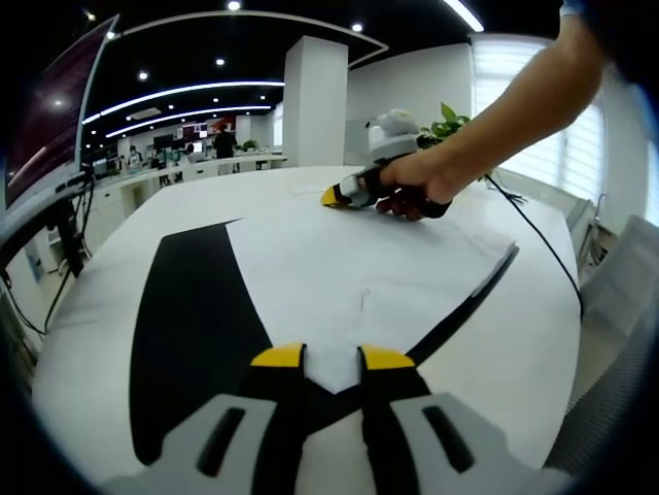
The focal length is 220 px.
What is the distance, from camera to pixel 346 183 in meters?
0.30

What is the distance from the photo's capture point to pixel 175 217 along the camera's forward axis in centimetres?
35.4

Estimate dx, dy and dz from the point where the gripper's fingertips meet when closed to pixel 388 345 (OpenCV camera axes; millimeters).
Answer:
(33, 4, 7)

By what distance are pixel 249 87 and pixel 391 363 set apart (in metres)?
6.59

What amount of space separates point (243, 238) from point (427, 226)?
0.842 feet

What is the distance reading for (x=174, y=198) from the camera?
51.4cm

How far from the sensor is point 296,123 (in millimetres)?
2507

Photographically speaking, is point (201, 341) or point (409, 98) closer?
point (201, 341)

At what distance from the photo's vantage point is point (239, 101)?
514.5 centimetres

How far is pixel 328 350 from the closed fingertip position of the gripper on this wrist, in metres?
0.008

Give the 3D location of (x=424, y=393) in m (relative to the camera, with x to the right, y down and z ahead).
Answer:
(0.036, 0.056, 0.064)

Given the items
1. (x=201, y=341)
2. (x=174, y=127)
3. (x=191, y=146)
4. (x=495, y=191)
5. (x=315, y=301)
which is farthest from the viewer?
(x=174, y=127)

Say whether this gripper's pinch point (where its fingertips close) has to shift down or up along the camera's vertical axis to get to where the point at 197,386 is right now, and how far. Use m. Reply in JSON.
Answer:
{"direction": "down", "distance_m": 0.021}

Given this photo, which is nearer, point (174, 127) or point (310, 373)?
point (310, 373)

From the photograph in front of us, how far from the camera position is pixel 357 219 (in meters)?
0.31

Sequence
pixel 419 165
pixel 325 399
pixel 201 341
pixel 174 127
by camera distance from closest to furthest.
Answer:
pixel 325 399, pixel 201 341, pixel 419 165, pixel 174 127

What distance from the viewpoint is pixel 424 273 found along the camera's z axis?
18.8 centimetres

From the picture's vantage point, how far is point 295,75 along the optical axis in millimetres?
2278

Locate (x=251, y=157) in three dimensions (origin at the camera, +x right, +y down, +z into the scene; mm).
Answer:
(-992, -1116, 2413)

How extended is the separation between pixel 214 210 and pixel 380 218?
0.31m

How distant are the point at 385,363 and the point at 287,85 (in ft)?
11.47

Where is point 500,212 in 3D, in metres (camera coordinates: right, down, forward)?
(0.496, -0.099, 0.485)

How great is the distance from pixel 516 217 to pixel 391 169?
516 mm

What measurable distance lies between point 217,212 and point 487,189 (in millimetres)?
1292

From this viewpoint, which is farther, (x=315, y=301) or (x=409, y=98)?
(x=409, y=98)

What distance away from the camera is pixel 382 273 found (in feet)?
0.63

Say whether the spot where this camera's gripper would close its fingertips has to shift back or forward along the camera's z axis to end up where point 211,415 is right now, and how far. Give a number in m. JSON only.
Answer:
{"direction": "back", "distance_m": 0.069}
